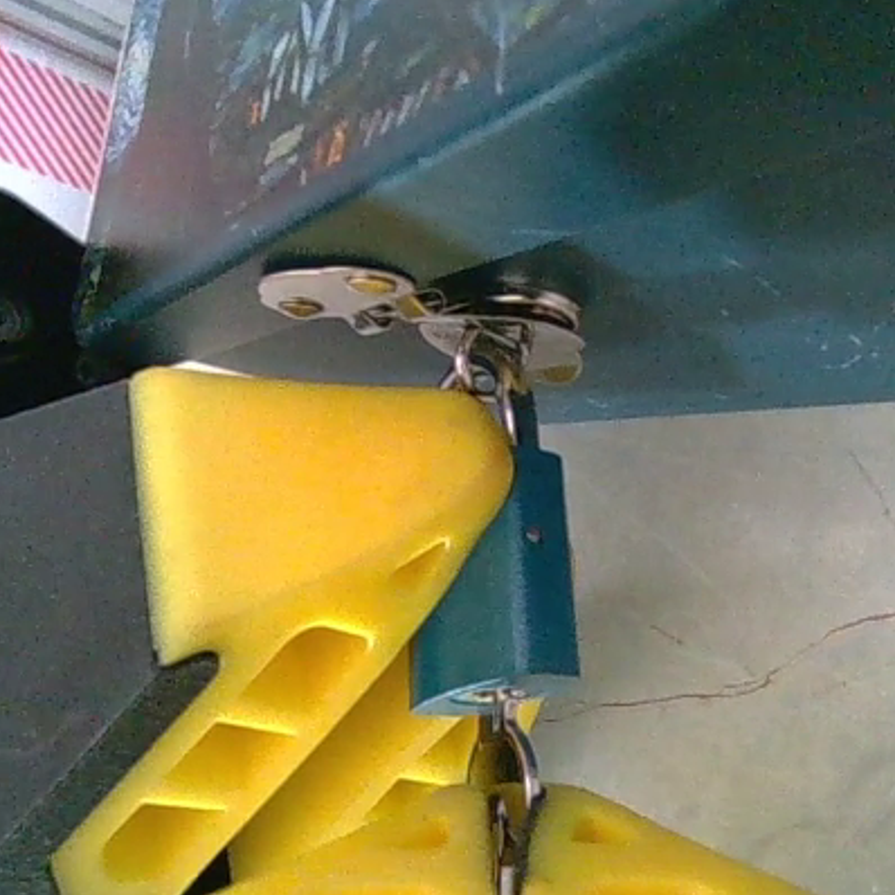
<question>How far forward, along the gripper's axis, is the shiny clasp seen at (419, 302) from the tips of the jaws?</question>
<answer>2.1 centimeters</answer>
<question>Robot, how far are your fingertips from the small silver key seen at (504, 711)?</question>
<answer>1.3 centimeters</answer>
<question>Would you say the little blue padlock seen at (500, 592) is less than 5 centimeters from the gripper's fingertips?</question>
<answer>yep</answer>
